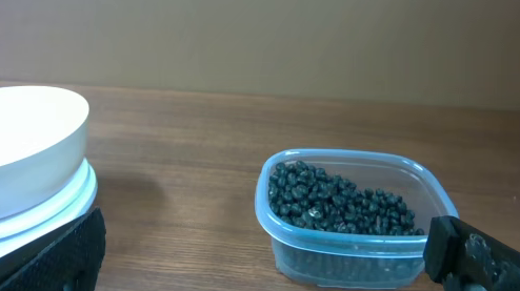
From the hand's current position, the white bowl at <12, 128> is to the left.
The axial distance from the jaws to the white bowl at <12, 128> is 25.0 cm.
